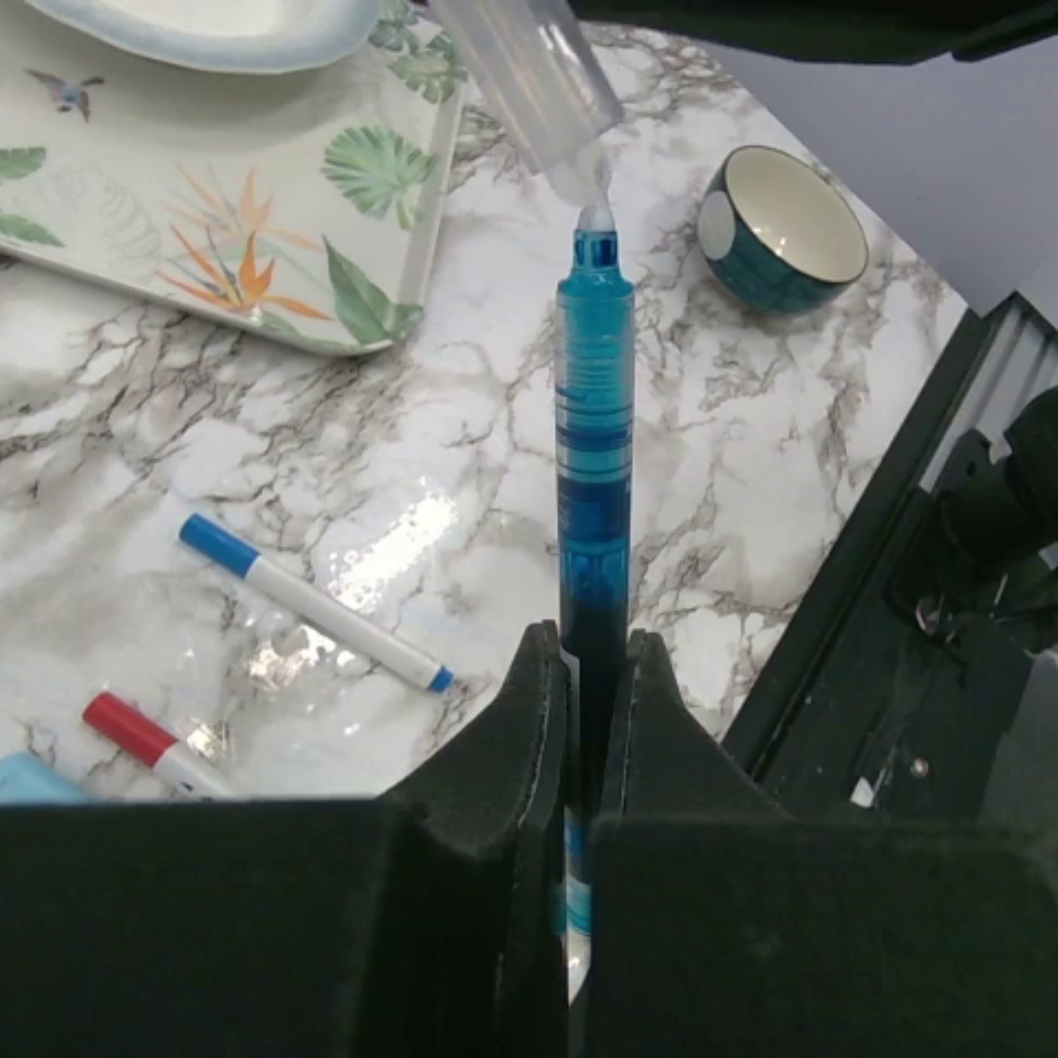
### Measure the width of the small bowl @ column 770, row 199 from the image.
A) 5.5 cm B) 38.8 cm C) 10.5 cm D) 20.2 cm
C

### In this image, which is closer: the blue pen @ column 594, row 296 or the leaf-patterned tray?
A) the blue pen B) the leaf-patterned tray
A

